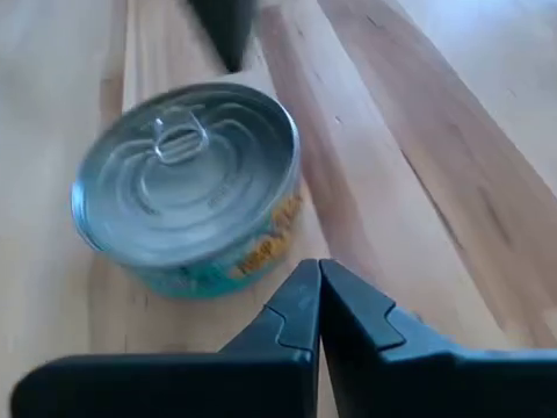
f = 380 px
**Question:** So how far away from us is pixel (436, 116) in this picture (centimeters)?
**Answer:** Approximately 17.1 cm.

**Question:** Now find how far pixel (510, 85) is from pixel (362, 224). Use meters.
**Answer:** Approximately 0.102 m.

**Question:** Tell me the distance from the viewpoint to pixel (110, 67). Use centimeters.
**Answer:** Approximately 24.9 cm.

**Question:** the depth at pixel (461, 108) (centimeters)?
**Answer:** Approximately 17.1 cm.

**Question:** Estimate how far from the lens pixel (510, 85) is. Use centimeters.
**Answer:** Approximately 17.3 cm.

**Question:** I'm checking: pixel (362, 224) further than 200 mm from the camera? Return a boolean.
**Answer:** False

